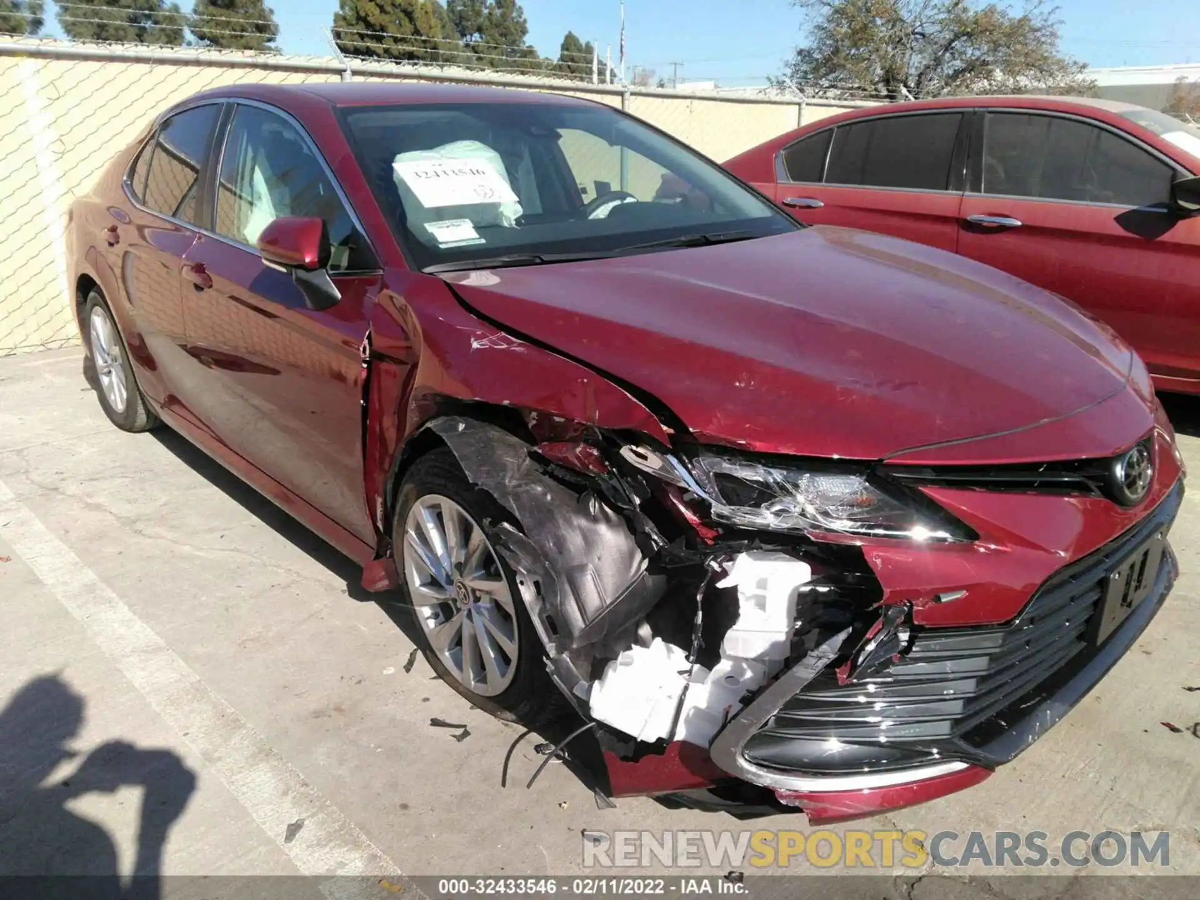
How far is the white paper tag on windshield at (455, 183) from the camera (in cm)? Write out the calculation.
Edges: (400, 186), (506, 180)
Actual span ≈ 32.2 cm
Apparent span = √((506 - 400)² + (186 - 180)²) = 106 px
Focal length ≈ 940 px
Depth = focal length × actual span / apparent span = 940 × 32.2 / 106 = 285.5 cm
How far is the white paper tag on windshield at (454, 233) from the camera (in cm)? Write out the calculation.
Edges: (424, 224), (485, 241)
Actual span ≈ 18.2 cm
Apparent span = √((485 - 424)² + (241 - 224)²) = 63 px
Depth = focal length × actual span / apparent span = 940 × 18.2 / 63 = 271.6 cm
